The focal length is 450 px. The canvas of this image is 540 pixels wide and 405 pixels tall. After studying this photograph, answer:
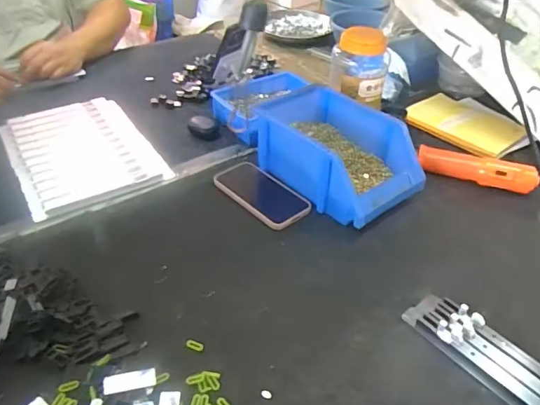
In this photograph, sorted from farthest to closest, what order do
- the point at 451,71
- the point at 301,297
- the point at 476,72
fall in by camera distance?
the point at 451,71 → the point at 476,72 → the point at 301,297

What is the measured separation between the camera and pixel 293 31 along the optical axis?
1.25 metres

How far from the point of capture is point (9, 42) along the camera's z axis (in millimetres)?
1083

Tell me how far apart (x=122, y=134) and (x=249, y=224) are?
0.34m

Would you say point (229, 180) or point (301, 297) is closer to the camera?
point (301, 297)

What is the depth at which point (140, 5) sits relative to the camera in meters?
2.27

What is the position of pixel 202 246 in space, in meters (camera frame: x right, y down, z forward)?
(-0.093, 0.062, 0.631)

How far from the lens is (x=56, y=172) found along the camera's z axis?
2.451 ft

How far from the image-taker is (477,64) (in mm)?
809

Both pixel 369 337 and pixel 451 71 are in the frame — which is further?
pixel 451 71

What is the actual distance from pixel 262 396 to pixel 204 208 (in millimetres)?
316

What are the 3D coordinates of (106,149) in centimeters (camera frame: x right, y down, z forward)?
(-28.9, -9.3, 80.0)

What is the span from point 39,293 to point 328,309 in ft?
1.12

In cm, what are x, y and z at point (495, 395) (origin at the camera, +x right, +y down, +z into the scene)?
(23.0, 19.7, 46.3)

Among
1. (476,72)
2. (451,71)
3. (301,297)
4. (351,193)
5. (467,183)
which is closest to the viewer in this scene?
(301,297)

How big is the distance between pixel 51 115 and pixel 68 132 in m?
0.08

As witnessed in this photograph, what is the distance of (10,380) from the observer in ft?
1.50

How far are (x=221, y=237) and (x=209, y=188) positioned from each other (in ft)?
0.40

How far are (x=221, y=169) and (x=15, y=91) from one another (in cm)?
48.8

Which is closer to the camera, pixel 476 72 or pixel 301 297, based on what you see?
pixel 301 297

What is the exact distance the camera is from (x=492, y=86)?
32.20 inches

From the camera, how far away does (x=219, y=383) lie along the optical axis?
0.47m

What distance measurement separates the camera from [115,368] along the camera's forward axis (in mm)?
473
